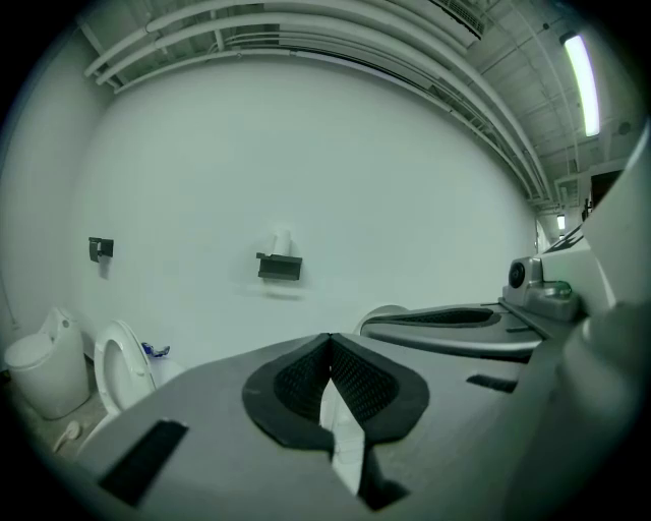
does the surface at (309, 322) exceed 94 cm in distance from the camera
Answer in JSON.
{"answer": false}

What depth would a depth sensor at the camera report for the surface at (409, 148)? In cm, please. Answer in JSON.
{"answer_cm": 78.4}

what depth is the surface at (263, 123) at
In cm, please. Answer in JSON.
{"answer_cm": 60.9}

At what distance from the camera does the surface at (358, 161) appear? In cm, please. Answer in JSON.
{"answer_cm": 71.3}

Can you measure the surface at (386, 281) to the surface at (263, 123)? In cm, please. Answer in JSON.
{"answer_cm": 103.9}

Give an estimate of the distance between the surface at (210, 271) and the surface at (358, 161). In cm, please. Answer in JSON.
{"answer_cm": 89.2}

Distance between the surface at (309, 322) and the surface at (409, 148) please
In cm, please. Answer in JSON.
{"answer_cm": 117.5}

Guess how far the surface at (210, 271) is from the lens. In cm, please. Answer in JSON.
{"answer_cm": 57.9}

